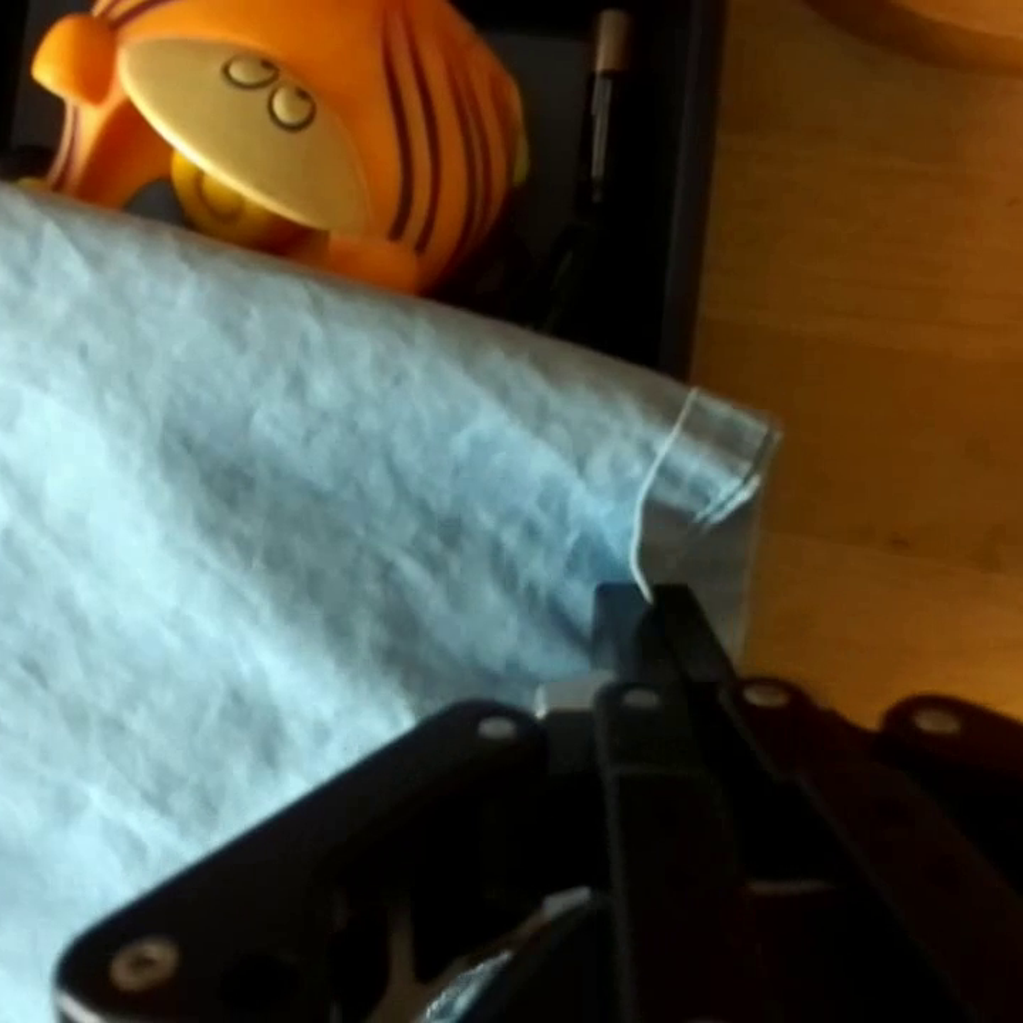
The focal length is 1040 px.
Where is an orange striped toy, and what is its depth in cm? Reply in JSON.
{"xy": [432, 127], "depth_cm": 17.3}
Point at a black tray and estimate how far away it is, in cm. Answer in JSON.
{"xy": [699, 155], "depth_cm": 18.3}
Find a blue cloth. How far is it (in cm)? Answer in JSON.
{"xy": [120, 542], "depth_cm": 16.2}
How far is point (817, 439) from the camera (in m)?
0.232
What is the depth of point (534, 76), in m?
0.235
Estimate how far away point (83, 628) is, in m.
0.168
